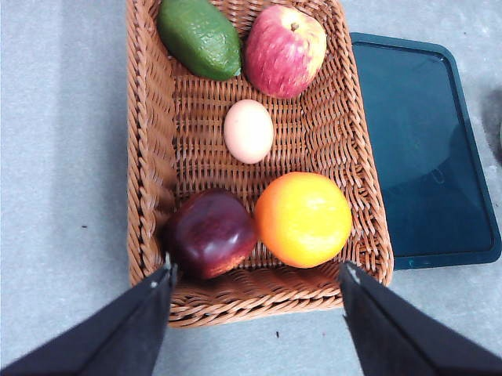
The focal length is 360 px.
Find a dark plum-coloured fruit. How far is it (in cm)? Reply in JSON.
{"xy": [209, 234], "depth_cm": 24.1}
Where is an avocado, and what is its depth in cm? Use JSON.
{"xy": [199, 37], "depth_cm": 29.6}
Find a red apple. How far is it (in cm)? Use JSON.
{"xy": [284, 50], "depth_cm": 29.5}
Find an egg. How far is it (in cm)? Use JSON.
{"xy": [249, 131], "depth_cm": 29.9}
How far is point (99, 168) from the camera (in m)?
0.30
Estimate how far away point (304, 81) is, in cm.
31.9
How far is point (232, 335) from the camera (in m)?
0.29
